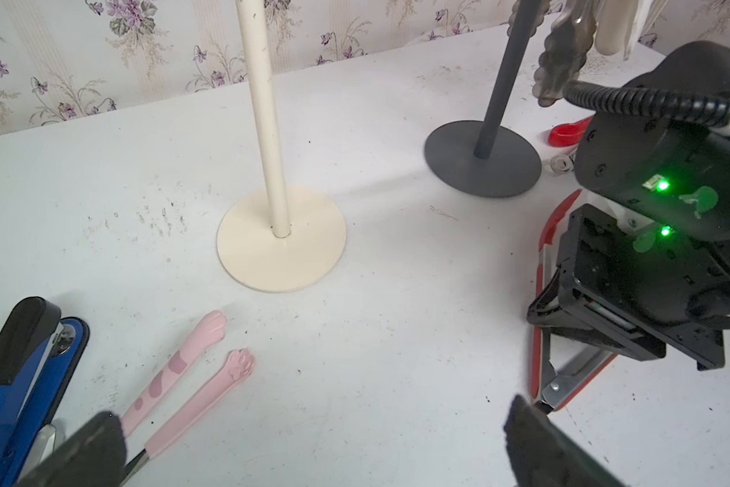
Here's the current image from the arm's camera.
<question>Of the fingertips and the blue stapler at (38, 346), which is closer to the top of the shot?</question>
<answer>the blue stapler at (38, 346)</answer>
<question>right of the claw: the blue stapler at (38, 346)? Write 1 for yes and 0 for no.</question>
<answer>0</answer>
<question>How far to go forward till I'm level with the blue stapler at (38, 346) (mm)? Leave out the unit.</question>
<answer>165</answer>
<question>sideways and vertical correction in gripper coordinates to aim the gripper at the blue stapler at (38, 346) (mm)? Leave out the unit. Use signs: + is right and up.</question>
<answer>-218, -142</answer>
